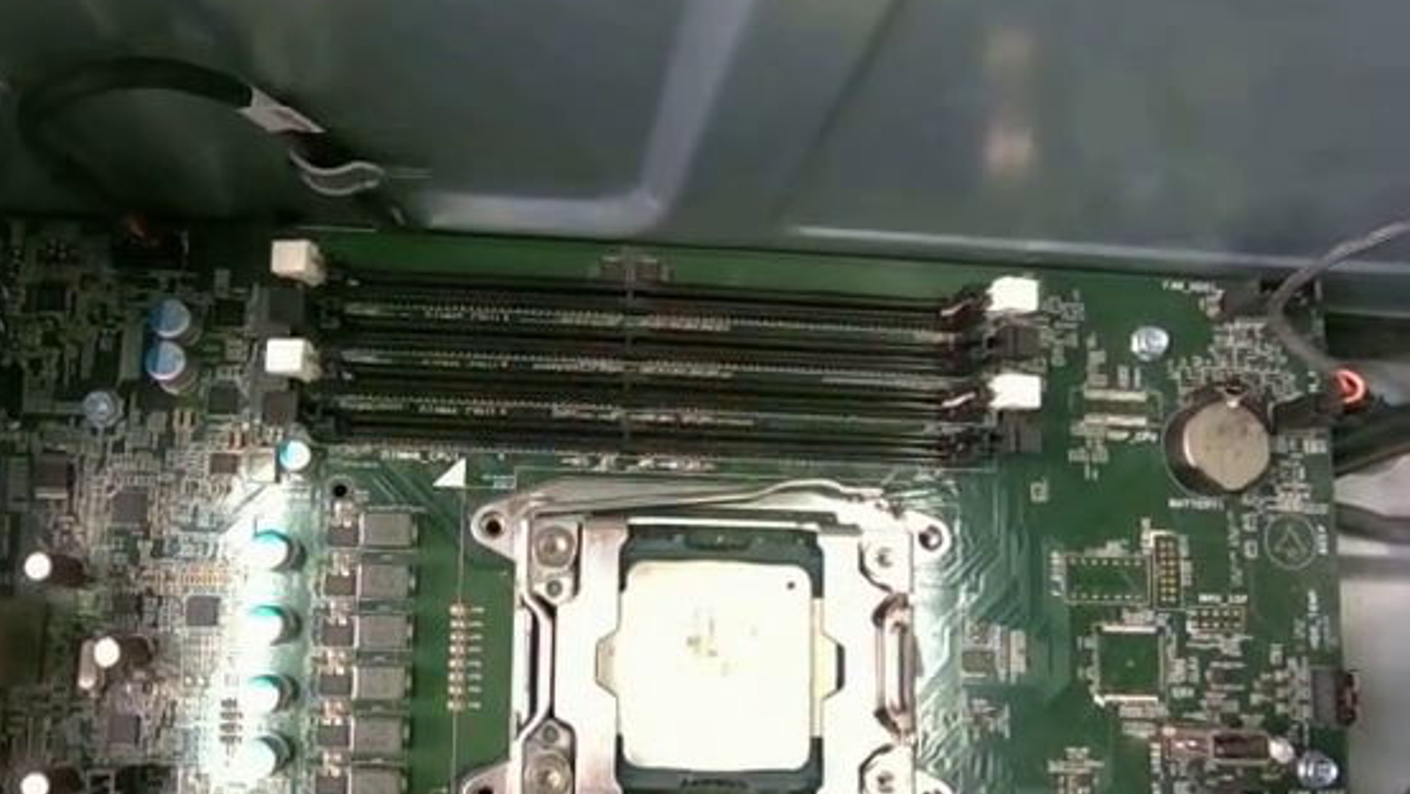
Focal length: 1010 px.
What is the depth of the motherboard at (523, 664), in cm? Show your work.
Real size ≈ 28.5 cm
Opposite edges: (37, 667), (1340, 660)
Size in the image = √((1340 − 37)² + (667 − 660)²) = 1303 px
Depth = focal length × real size / size in the image = 1010 × 28.5 / 1303 = 22.1 cm
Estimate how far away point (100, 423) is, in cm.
21.1
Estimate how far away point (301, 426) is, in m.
0.199
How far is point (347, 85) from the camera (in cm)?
17.3
